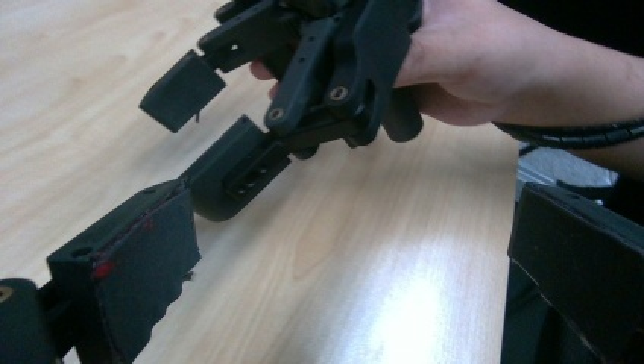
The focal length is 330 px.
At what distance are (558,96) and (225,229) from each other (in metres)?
0.205

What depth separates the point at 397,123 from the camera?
0.620 ft

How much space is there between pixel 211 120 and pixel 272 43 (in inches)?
4.44

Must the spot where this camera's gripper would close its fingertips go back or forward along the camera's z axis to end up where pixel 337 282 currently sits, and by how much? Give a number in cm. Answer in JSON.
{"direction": "forward", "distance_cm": 8.3}

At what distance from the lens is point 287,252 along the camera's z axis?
0.203 metres

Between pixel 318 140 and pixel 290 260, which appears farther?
pixel 290 260

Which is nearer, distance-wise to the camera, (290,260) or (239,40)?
(239,40)

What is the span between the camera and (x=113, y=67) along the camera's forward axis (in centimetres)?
27.1

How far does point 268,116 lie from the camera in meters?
0.111

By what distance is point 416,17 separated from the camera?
137 millimetres

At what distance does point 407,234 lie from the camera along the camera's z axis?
0.228m

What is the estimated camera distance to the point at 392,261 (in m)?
0.213

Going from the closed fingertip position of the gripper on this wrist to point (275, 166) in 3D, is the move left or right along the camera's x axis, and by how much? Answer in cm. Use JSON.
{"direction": "left", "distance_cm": 2.7}

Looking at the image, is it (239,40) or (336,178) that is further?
(336,178)

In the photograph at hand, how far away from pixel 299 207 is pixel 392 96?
9.5 cm

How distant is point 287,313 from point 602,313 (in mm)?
146

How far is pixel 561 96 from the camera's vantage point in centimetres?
18.0

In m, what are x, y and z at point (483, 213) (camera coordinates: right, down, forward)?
(0.124, 0.024, 0.253)

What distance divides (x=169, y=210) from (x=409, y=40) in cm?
10.8

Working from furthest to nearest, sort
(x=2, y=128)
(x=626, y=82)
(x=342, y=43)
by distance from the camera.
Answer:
(x=2, y=128), (x=626, y=82), (x=342, y=43)

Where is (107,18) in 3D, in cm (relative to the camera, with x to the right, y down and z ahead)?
(-20.3, -15.5, 30.9)

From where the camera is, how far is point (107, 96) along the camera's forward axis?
0.822 ft

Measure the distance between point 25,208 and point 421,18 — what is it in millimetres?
234

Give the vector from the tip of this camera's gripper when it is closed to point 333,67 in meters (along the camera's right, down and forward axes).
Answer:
(-0.005, -0.050, 0.008)

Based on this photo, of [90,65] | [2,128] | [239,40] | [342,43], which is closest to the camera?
[342,43]

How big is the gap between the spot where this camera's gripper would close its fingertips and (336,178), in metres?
0.133

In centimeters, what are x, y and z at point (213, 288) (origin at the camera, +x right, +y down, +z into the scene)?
(-6.0, 5.9, 18.1)
